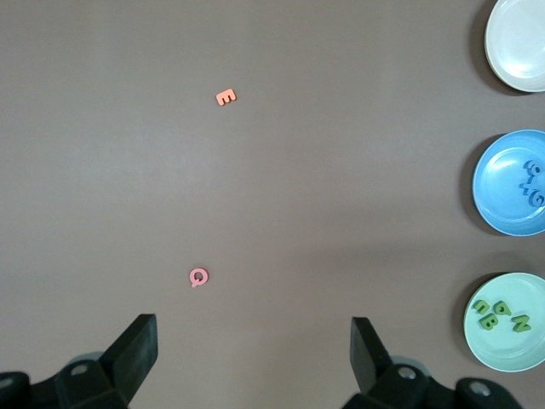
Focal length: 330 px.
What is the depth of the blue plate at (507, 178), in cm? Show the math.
Real span ≈ 18.8 cm
Edge pixels: (508, 134), (508, 234)
Span in pixels = 234 − 134 = 100 px
Depth = focal length × real span ÷ span in pixels = 330 × 18.8 ÷ 100 = 62.0 cm
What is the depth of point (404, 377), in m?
0.103
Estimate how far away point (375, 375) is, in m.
0.114
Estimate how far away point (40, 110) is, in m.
0.585
